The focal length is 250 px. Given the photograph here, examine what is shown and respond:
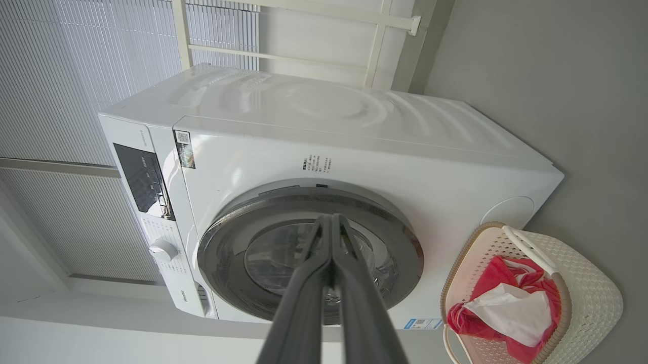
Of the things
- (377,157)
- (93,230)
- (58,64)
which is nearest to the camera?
(377,157)

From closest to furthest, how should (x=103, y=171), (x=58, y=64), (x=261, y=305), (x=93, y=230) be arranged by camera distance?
(x=261, y=305)
(x=58, y=64)
(x=103, y=171)
(x=93, y=230)

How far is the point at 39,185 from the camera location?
1360 mm

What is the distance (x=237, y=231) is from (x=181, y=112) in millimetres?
226

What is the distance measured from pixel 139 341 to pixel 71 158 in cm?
117.8

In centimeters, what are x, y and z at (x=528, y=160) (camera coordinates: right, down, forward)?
(36.9, -3.4, 42.5)

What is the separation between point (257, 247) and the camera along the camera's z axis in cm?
51.7

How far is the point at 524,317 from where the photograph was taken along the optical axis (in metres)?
0.372

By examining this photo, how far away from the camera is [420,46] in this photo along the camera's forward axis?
90.3 cm

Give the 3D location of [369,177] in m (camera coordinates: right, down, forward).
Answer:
(0.085, -0.004, 0.417)

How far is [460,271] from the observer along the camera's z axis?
51.6 centimetres

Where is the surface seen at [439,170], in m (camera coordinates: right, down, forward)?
(0.199, -0.015, 0.407)

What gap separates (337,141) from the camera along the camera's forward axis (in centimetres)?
40.3

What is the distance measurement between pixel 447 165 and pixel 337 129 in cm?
19.1

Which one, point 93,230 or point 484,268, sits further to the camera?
point 93,230

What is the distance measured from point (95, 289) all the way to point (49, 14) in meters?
1.787

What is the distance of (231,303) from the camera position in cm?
57.6

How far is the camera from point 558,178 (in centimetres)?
41.2

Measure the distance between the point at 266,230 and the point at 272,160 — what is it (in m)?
0.151

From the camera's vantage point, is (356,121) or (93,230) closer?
(356,121)

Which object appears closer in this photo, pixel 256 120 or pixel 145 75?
pixel 256 120

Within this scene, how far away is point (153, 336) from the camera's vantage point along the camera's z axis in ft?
5.126

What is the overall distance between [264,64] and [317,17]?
0.288 metres
